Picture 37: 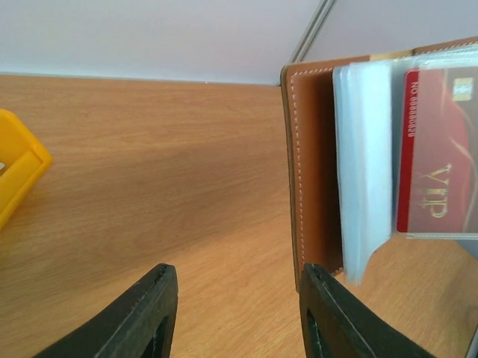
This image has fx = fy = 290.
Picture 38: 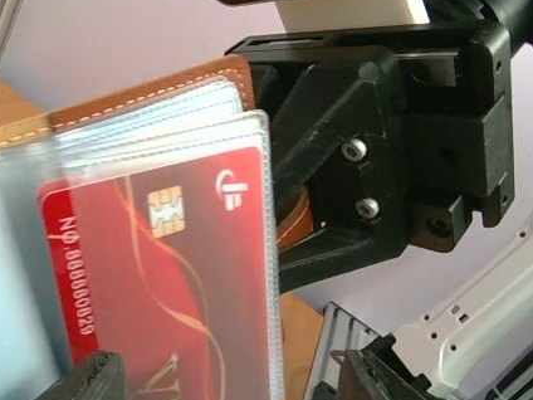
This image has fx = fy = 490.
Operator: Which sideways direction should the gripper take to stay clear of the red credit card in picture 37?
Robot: left
